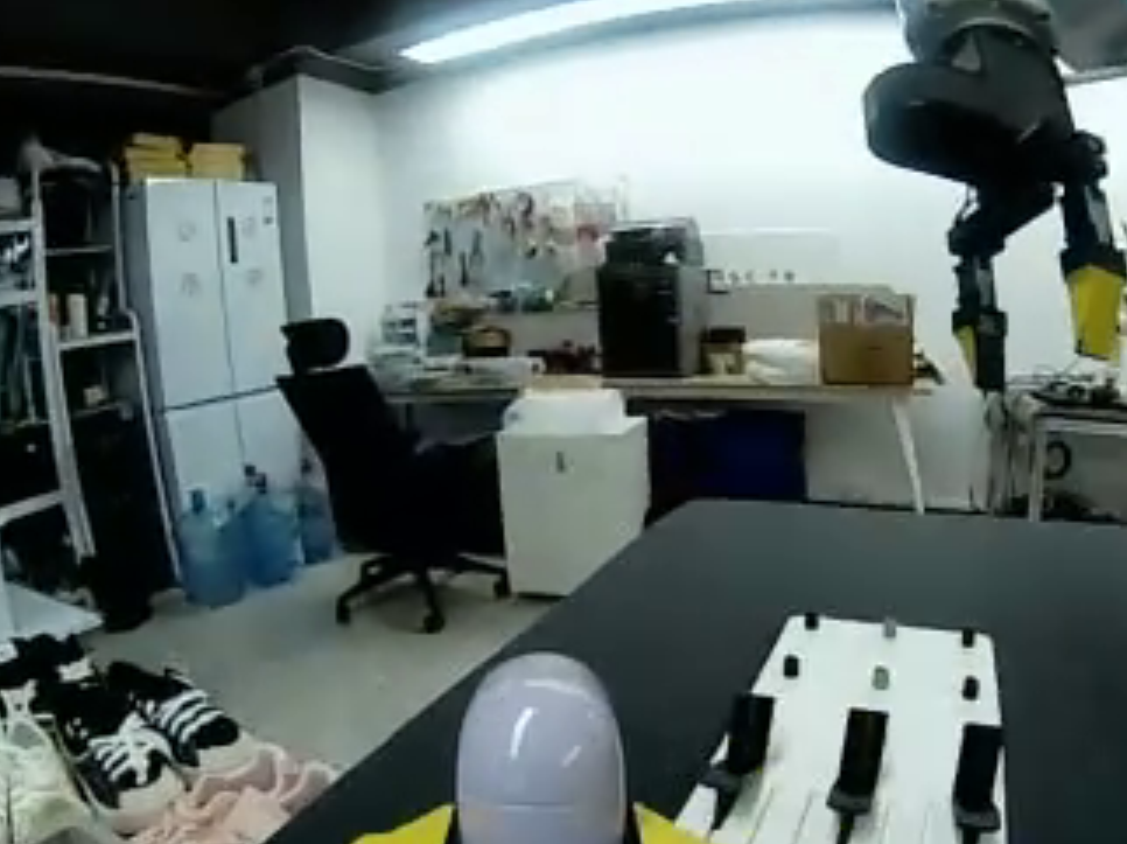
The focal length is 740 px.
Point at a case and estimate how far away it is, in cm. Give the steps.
Pixel: (540, 793)
Edge pixels: (456, 822), (628, 822)
Size in pixels = 628 - 456 = 172 px
True size ≈ 2.3 cm
Depth = focal length * true size / size in pixels = 740 * 2.3 / 172 = 9.9 cm
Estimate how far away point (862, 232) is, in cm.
281.0
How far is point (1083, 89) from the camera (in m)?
2.142
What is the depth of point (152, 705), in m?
0.793
